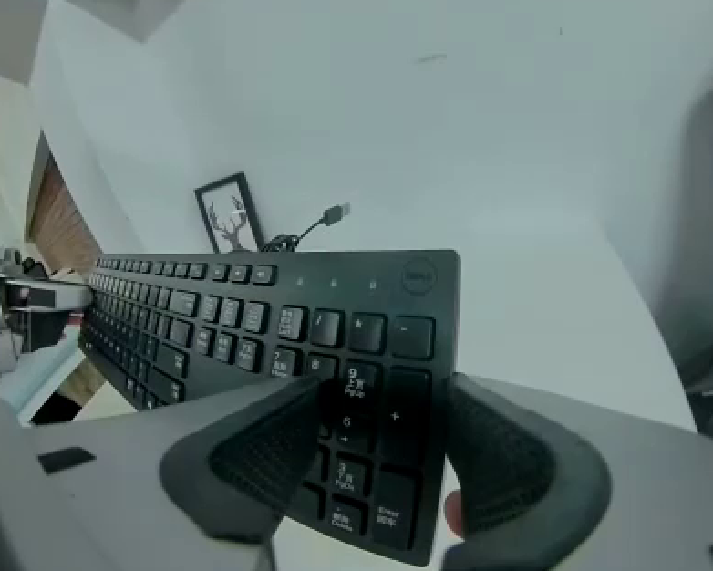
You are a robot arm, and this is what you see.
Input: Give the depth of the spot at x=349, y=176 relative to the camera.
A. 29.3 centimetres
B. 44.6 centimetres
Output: B.
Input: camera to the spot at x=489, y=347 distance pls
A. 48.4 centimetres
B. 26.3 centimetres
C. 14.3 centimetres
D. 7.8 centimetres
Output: B.
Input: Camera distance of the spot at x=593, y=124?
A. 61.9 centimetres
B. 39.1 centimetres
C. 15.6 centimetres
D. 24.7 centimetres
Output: D.
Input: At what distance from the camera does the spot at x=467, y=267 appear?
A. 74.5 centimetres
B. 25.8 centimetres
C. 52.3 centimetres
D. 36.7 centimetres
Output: D.
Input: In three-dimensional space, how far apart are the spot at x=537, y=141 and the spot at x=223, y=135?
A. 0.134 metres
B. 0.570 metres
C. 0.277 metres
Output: B.
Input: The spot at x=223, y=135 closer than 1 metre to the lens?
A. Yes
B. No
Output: A.
